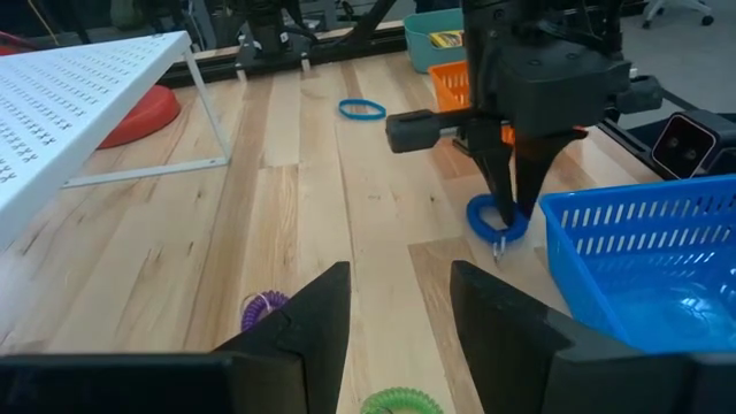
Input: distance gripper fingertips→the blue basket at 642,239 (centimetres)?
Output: 22.2 cm.
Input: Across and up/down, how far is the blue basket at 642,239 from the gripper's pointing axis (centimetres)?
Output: Right by 17.3 cm, down by 4.8 cm.
